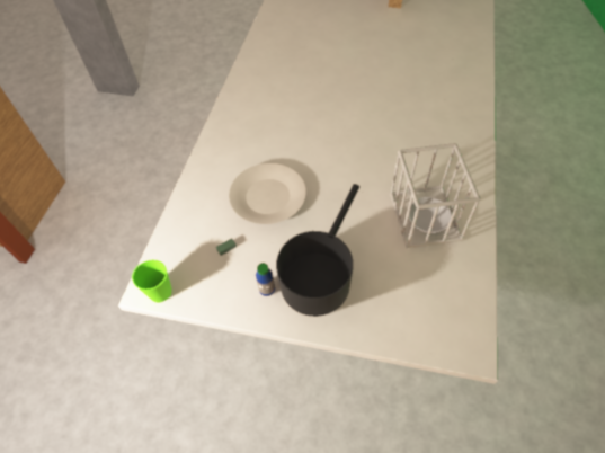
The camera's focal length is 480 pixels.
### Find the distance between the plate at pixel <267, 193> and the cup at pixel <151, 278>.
43 centimetres

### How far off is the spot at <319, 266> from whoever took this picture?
137 centimetres

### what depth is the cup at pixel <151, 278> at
133 centimetres

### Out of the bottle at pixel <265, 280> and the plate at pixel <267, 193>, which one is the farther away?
The plate

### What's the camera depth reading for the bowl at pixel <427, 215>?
145 centimetres

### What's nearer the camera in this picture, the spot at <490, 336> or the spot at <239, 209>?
The spot at <490, 336>

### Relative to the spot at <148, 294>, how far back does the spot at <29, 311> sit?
108 centimetres

